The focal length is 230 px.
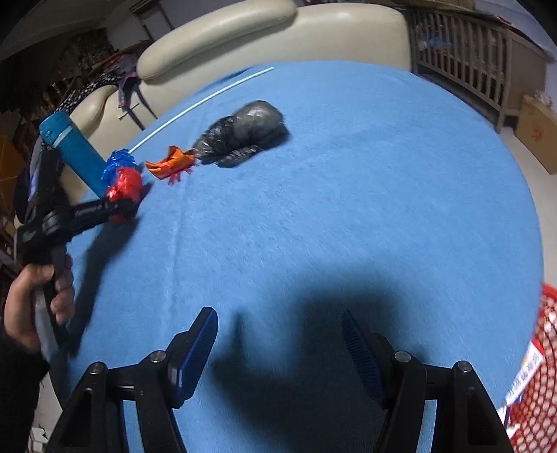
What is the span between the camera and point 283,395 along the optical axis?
110 mm

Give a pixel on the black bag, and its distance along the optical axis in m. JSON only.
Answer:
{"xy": [244, 131], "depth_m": 0.233}

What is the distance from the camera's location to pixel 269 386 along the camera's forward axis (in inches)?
4.53

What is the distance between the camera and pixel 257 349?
0.132 meters

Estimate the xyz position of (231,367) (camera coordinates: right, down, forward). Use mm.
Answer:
(-31, 92, 129)

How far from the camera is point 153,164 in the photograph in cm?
28.5

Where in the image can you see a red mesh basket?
(542, 377)

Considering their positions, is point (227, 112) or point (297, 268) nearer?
point (297, 268)

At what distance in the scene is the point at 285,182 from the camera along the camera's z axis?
0.714 feet

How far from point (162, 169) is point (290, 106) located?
213mm

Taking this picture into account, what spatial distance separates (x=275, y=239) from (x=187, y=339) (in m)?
0.109

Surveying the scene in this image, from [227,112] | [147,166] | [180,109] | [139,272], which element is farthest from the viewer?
[180,109]

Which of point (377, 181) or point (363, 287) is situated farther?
point (377, 181)

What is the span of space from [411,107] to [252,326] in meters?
0.329

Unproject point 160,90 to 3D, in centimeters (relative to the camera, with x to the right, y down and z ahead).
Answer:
(-38.2, -46.2, 59.4)

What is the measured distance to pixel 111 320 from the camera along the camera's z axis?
0.183 meters

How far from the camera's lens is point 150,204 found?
280mm

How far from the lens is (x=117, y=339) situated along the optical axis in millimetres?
166

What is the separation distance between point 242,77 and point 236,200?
519 mm
